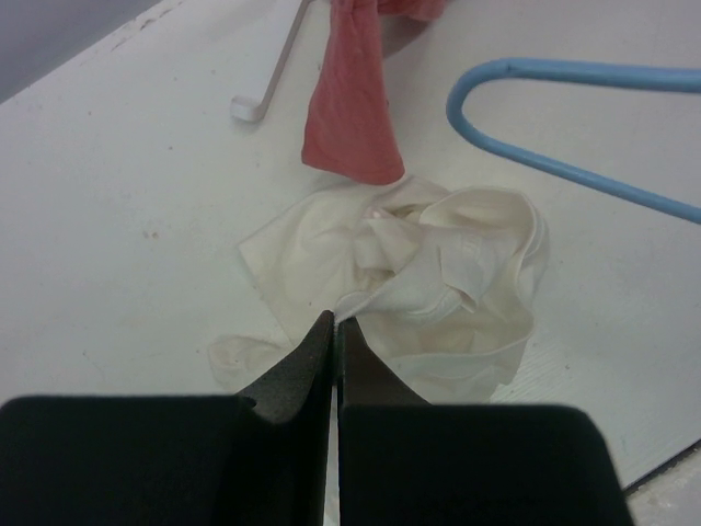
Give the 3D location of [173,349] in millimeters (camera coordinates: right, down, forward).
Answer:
(-191, 86, 442)

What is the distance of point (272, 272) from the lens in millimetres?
442

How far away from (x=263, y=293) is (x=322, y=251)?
0.244ft

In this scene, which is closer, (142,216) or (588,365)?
(588,365)

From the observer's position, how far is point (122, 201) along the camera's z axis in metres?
0.468

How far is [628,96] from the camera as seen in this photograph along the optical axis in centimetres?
43.7

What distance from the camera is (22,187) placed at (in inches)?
18.89

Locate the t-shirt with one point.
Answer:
[438,286]

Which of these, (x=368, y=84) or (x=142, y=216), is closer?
(x=368, y=84)

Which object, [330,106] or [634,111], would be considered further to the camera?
[634,111]

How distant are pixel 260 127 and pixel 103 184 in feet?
0.614

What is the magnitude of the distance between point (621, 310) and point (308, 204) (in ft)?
1.072

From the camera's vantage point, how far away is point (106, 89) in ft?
1.598

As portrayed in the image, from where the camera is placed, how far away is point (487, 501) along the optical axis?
39 mm

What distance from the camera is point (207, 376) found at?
17.13 inches

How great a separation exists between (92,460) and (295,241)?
409mm

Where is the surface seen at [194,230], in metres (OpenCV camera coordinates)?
(-0.175, -0.038, 0.456)

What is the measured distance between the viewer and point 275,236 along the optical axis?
0.442 meters
